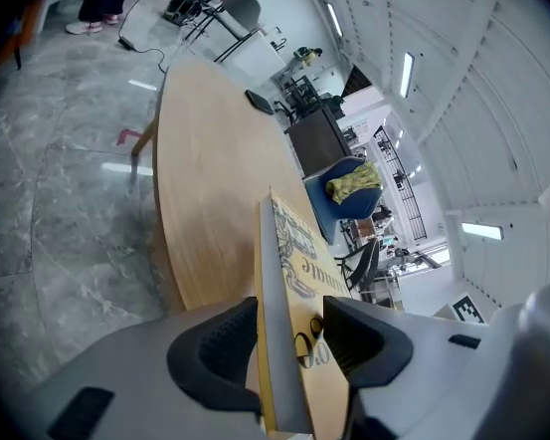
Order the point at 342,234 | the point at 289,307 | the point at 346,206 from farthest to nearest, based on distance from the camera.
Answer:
the point at 342,234 > the point at 346,206 > the point at 289,307

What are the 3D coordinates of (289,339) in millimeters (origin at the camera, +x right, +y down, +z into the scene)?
(7, 68, 71)

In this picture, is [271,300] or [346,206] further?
[346,206]

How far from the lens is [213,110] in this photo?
0.265 metres

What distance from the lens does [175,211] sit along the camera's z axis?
157mm

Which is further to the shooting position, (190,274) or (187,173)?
(187,173)

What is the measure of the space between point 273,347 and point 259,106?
23.89 inches

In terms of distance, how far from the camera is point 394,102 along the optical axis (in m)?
2.369

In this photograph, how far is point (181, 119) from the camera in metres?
0.195

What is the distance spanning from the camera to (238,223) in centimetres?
23.0

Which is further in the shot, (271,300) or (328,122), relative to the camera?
(328,122)

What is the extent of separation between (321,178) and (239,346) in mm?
997

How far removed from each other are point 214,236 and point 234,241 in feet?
0.106

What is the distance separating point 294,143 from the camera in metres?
1.713

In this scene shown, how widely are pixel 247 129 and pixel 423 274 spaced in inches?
208.36

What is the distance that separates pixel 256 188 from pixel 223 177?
0.259 ft

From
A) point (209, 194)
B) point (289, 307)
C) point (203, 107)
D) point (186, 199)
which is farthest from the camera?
point (203, 107)

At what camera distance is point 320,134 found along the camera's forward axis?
1.546 metres

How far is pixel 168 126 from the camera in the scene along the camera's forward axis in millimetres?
173

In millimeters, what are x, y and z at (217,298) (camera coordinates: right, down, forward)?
(-69, 91, 160)

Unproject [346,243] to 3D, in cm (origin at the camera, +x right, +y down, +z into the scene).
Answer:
(151.4, 49.7, 295.6)

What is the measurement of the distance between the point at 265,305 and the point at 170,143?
0.223m

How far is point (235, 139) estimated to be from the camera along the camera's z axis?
29.7cm
